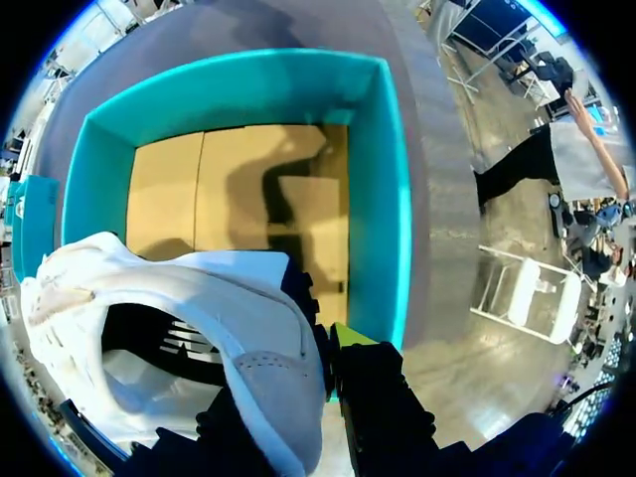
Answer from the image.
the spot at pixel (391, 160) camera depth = 14.5 centimeters.
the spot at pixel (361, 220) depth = 22.3 centimeters.
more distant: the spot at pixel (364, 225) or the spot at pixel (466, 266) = The spot at pixel (466, 266).
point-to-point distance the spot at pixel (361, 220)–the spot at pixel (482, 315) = 151.0 centimeters.
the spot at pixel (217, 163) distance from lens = 25.2 centimeters.
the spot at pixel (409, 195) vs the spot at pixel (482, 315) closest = The spot at pixel (409, 195).
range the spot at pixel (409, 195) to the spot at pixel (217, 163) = 24.6 centimeters.
